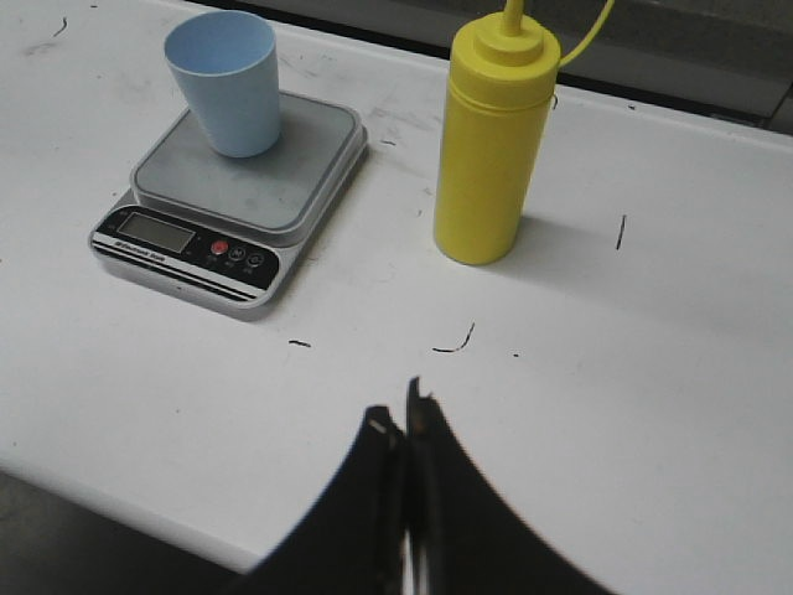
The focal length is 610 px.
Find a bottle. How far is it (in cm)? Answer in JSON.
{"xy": [504, 55], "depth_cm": 32.7}
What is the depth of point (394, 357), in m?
0.413
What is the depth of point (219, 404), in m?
0.392
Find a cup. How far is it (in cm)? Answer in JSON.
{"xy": [221, 58], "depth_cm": 44.9}
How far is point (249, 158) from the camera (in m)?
0.470
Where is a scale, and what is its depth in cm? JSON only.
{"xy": [207, 228], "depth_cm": 45.0}
